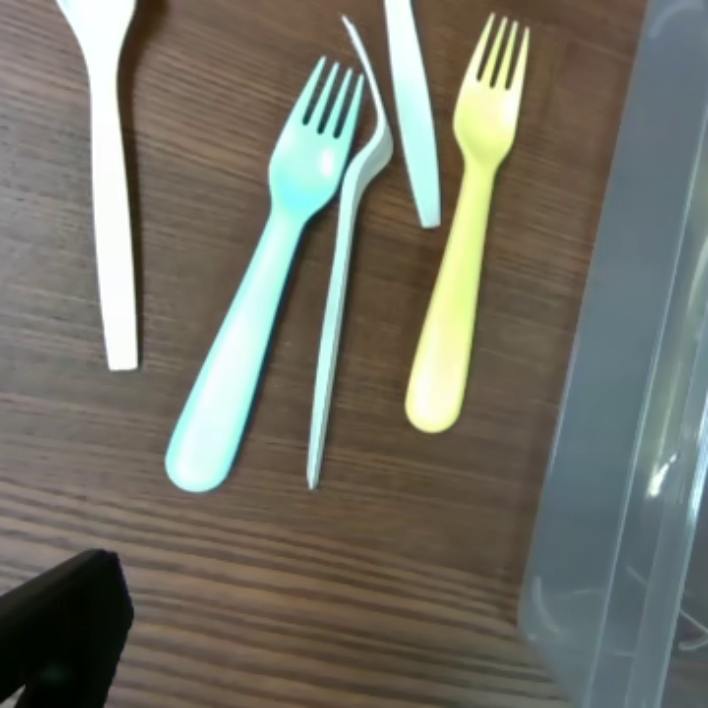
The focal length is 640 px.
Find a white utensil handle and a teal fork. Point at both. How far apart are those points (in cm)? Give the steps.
White utensil handle: pixel (111, 199), depth ~ 21.5 cm
Teal fork: pixel (311, 148), depth ~ 23.1 cm
Offset in the image plane ~ 6.9 cm
Depth offset = 23.1 - 21.5 = 1.6 cm
Total distance = sqrt(offset in the image plane**2 + depth offset**2) = sqrt(6.9**2 + 1.6**2) = 7.1 cm
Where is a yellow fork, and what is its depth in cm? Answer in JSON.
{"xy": [486, 111], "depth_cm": 25.0}
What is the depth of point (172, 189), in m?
0.223
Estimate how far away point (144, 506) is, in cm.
22.2
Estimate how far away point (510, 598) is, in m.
0.260
